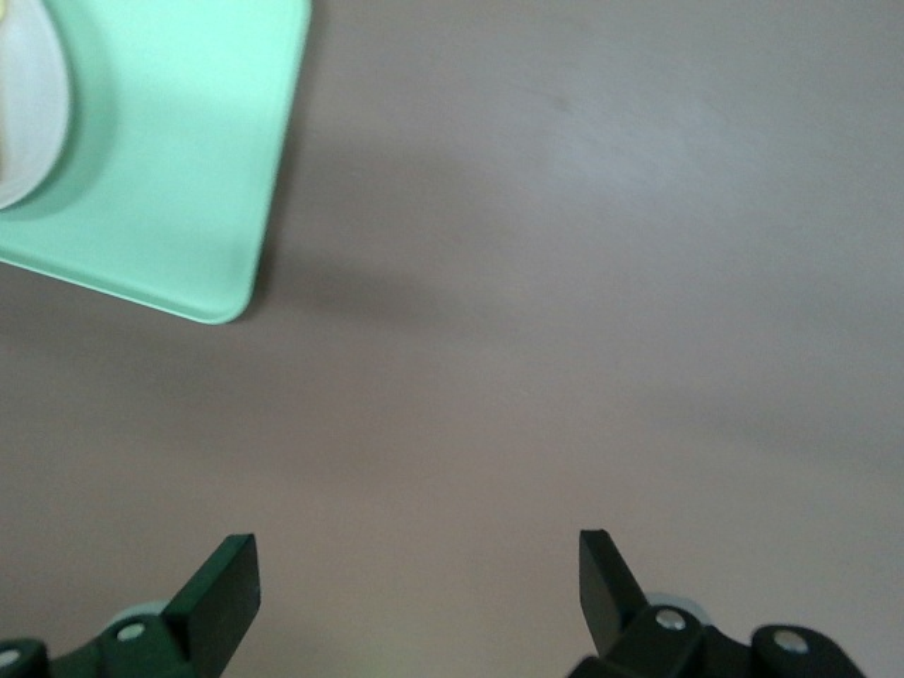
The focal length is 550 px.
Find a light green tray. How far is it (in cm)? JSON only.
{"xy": [149, 212], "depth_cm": 40.6}
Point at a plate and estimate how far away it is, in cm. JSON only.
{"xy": [33, 62], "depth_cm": 37.1}
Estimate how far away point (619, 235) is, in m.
0.402
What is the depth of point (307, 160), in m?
0.392
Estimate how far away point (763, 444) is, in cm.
45.7
